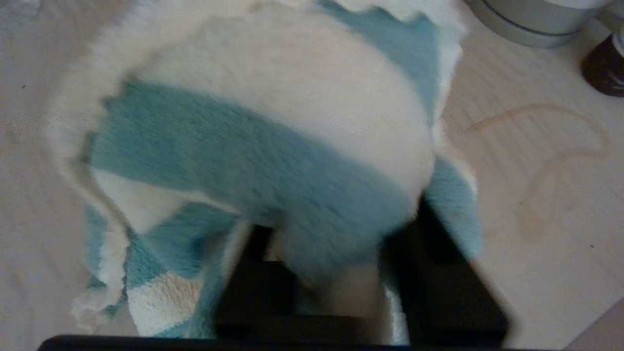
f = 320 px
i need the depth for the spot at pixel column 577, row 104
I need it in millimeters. about 335 millimeters
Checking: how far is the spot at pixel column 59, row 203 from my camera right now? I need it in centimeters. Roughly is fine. about 24 centimeters
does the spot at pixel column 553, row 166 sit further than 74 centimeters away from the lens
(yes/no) no
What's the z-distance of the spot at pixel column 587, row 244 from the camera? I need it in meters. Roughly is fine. about 0.27 meters
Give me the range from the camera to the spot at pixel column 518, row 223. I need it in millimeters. about 271 millimeters
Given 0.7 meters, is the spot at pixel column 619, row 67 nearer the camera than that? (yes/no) yes
